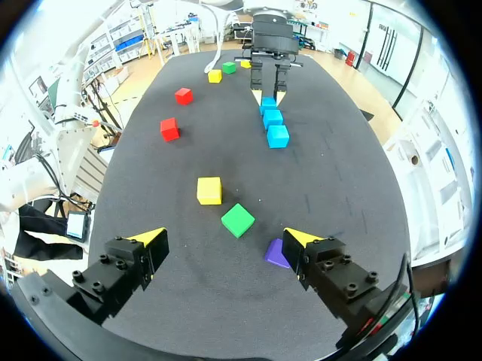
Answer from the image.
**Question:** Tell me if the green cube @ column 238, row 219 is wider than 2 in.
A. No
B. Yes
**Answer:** A

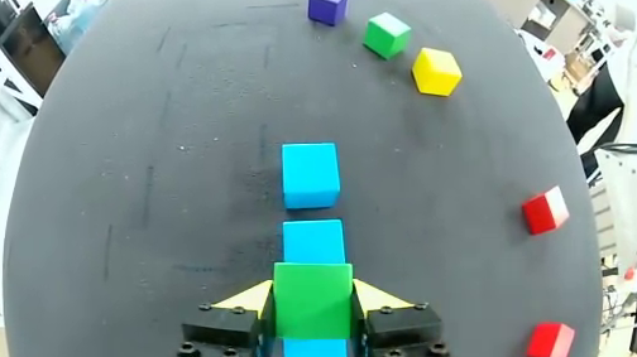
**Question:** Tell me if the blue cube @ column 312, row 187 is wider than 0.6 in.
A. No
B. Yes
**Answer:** B

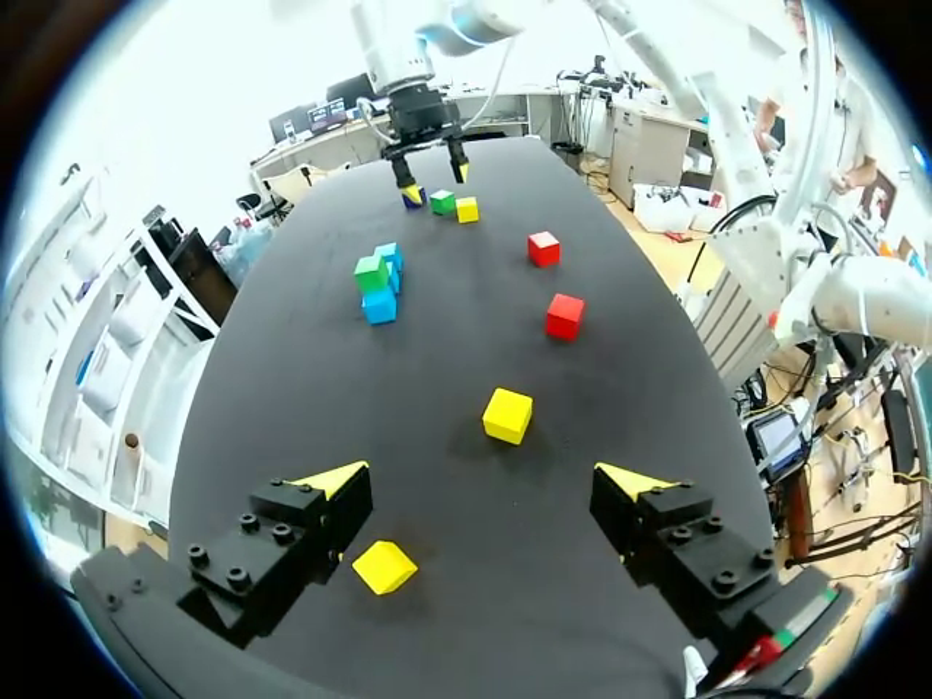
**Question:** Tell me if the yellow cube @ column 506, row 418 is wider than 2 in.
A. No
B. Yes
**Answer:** A

